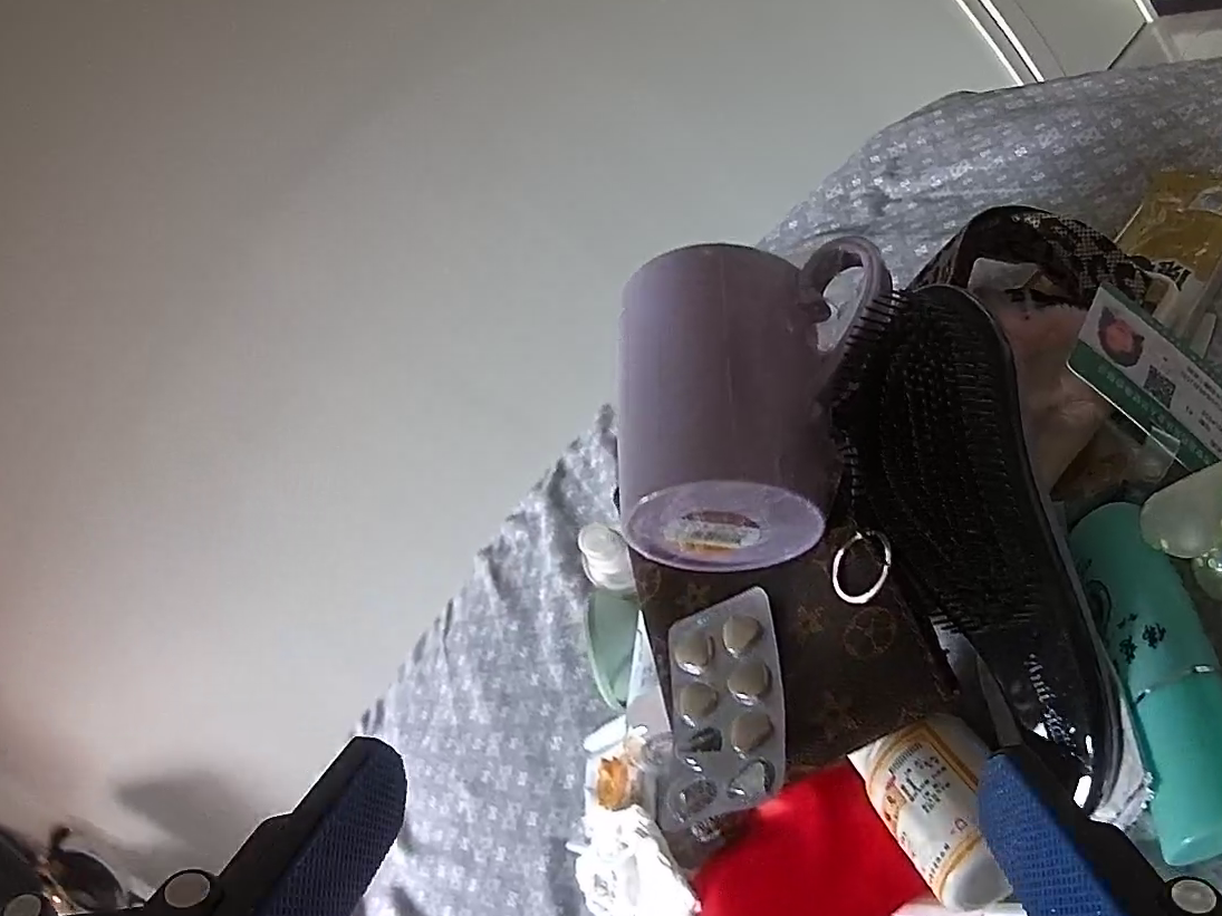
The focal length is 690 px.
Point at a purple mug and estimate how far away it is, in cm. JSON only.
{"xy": [729, 341], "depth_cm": 23.2}
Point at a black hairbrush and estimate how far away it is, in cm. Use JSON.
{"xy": [927, 422], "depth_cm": 21.0}
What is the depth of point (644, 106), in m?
1.096
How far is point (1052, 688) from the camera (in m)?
0.179
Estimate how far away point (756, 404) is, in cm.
22.5
